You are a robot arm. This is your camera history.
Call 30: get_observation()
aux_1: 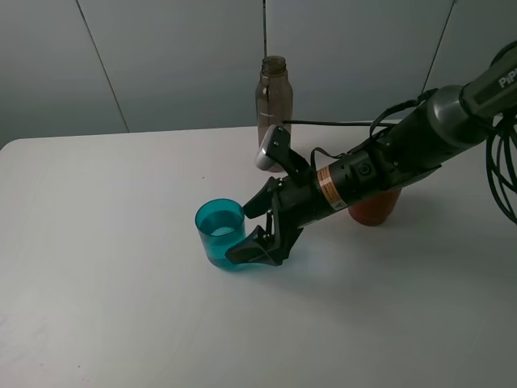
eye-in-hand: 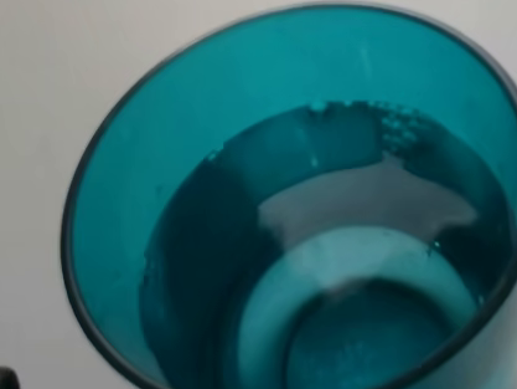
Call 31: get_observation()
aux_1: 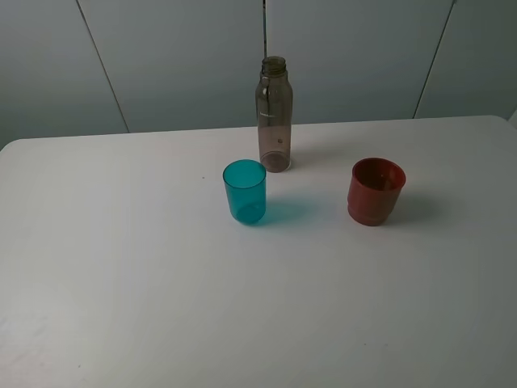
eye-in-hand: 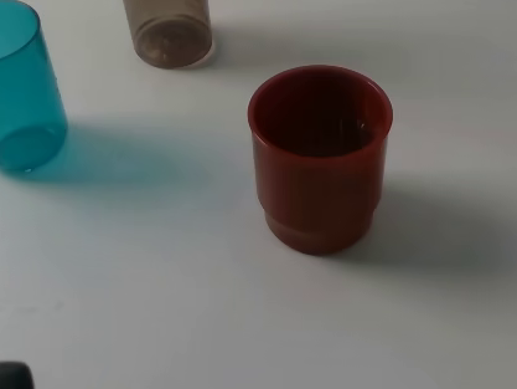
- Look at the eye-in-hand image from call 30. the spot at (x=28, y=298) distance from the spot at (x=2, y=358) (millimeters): 18
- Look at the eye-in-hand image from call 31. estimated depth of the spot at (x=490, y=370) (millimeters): 409
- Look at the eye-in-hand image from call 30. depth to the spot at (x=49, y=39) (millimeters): 277
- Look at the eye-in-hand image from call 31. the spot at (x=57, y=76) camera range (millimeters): 579
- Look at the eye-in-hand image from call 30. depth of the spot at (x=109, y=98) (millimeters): 255
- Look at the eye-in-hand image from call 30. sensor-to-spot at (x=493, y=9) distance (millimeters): 228
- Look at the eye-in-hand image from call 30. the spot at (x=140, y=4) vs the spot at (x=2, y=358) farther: spot at (x=140, y=4)
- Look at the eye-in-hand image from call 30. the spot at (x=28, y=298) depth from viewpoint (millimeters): 225
